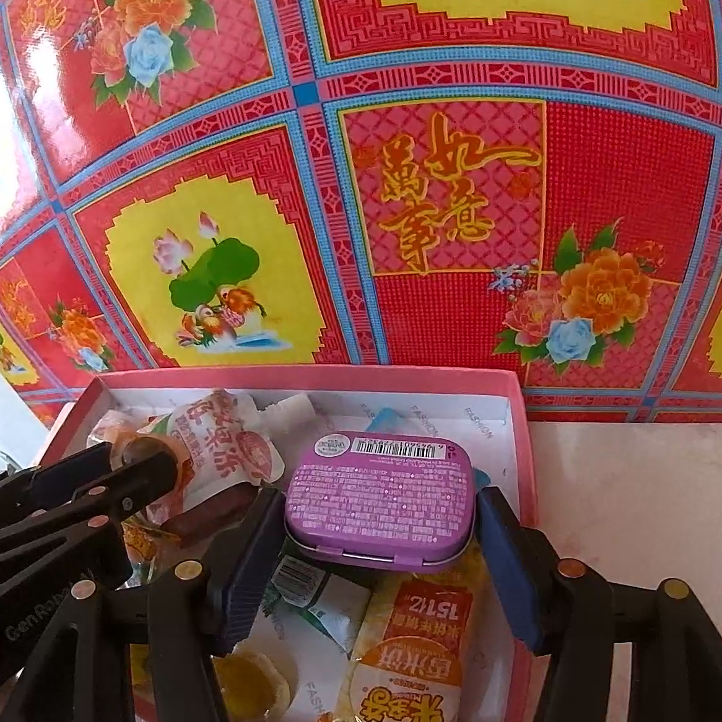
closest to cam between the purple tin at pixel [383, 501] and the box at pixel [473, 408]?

The purple tin.

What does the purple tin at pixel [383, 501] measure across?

5.6 centimetres.

